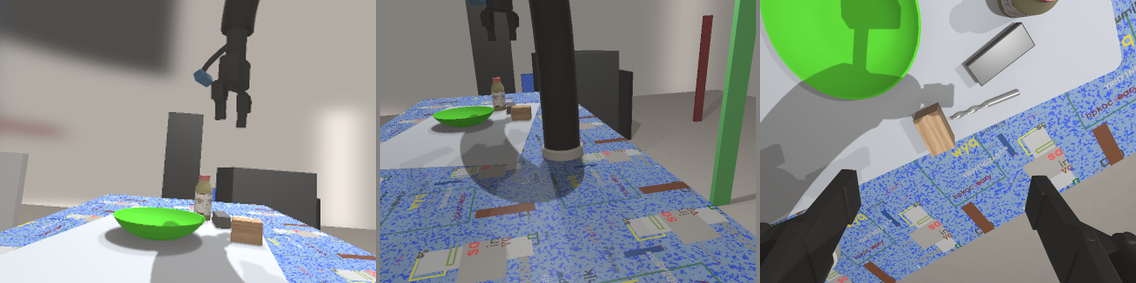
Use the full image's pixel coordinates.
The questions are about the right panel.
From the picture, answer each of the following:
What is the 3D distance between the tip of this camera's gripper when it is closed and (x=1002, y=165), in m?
0.29

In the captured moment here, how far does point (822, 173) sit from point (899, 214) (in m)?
0.15

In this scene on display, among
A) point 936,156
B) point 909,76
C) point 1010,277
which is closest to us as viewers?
point 909,76

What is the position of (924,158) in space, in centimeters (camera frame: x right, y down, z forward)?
(-3.9, 2.8, 40.7)

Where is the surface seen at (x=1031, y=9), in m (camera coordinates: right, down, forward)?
(0.080, -0.126, 0.235)

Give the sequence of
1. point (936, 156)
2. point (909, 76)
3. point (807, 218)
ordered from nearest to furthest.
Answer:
point (807, 218)
point (909, 76)
point (936, 156)

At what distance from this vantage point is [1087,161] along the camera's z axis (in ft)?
1.34

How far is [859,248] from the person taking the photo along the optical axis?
19.39 inches

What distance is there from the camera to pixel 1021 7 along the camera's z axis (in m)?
0.24

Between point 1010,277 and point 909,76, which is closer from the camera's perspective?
point 909,76

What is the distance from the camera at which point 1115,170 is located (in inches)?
53.15

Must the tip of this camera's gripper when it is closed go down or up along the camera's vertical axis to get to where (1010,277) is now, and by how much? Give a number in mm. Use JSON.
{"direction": "down", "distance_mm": 920}

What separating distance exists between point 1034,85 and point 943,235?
1.048 feet

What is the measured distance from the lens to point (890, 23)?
31.8 centimetres

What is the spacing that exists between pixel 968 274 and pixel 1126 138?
1.61 meters

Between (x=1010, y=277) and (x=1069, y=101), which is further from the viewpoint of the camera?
(x=1010, y=277)

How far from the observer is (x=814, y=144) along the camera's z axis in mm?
396

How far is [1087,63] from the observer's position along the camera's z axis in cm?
34.4

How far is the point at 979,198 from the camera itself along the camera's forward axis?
0.44 meters

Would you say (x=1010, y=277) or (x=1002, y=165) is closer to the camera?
(x=1002, y=165)

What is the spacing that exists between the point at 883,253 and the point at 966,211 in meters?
0.20

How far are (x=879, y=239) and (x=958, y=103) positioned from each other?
1.025ft

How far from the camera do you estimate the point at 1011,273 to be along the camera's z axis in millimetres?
1695

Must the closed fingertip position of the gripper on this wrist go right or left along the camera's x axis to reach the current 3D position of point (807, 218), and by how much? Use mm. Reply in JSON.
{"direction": "left", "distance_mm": 53}

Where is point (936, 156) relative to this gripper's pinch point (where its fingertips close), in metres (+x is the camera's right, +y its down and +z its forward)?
(-0.017, -0.002, 0.271)

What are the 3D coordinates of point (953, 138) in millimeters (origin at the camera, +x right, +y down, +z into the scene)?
(8, -4, 368)

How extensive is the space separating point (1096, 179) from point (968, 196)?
48.59 inches
